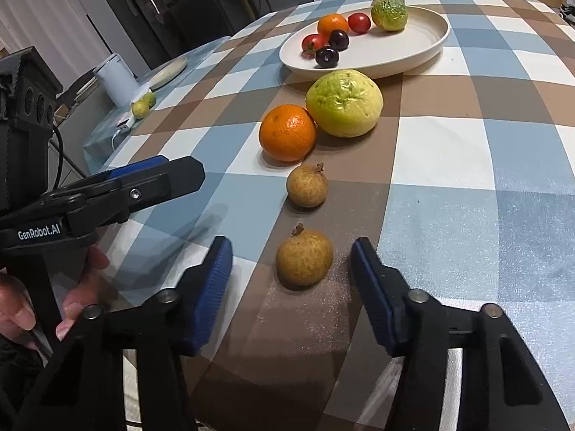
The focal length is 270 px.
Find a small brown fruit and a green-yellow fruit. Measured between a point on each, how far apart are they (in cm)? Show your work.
Small brown fruit: pixel (304, 257), depth ≈ 11.8 cm
Green-yellow fruit: pixel (388, 13), depth ≈ 25.8 cm
Difference in the image plane ≈ 25.4 cm
Depth difference = 25.8 − 11.8 = 14.0 cm
Total distance = √(difference in the image plane² + depth difference²) = √(25.4² + 14.0²) = 29.0 cm
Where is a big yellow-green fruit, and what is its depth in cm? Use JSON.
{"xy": [345, 103], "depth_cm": 16.2}
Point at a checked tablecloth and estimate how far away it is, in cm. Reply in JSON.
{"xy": [475, 182], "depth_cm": 13.0}
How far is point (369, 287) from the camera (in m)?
0.092
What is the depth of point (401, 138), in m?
0.174
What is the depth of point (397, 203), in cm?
14.4
